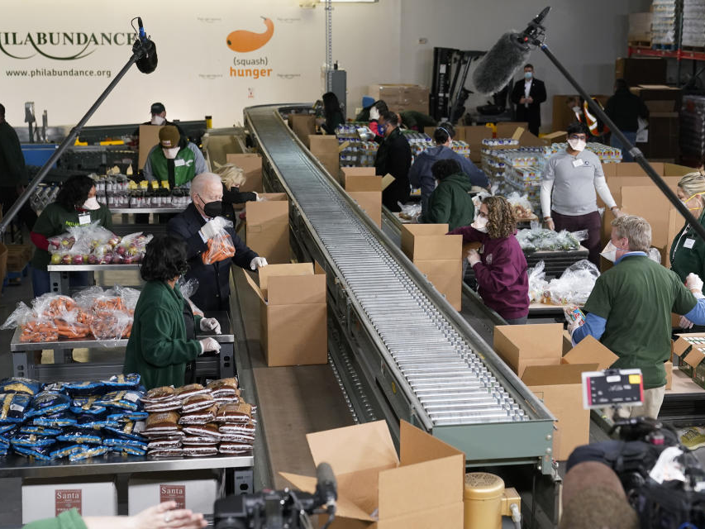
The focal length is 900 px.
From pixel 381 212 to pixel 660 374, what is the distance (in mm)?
2993

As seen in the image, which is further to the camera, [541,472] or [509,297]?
[509,297]

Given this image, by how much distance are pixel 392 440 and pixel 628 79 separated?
14830 mm

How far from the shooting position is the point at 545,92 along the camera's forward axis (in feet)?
54.2

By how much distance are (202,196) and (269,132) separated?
4.40m

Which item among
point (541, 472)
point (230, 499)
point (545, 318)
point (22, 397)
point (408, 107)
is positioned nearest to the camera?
point (230, 499)

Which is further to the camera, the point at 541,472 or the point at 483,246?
the point at 483,246

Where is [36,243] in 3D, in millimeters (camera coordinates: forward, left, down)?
(6132, 2135, -143)

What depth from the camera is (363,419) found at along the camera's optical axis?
11.7ft

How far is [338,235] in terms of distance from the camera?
507 centimetres

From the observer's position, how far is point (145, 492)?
338cm

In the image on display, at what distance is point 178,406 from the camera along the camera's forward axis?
3.34 metres

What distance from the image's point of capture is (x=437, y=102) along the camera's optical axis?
1686cm

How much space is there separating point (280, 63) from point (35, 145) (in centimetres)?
636

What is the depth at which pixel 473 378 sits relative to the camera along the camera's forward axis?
3.13 metres

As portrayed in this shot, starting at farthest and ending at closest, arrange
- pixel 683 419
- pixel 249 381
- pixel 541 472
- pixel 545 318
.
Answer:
1. pixel 545 318
2. pixel 683 419
3. pixel 249 381
4. pixel 541 472

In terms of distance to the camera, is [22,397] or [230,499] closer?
[230,499]

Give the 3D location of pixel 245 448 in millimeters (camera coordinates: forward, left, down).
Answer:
(3304, 392, 671)

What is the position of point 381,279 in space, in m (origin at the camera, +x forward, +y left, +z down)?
(4.23, -0.14, 0.07)

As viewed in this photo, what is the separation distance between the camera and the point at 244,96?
16717 millimetres

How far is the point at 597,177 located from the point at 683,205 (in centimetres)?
487

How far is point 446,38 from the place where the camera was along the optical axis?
58.8ft

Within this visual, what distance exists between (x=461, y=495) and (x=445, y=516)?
2.9 inches
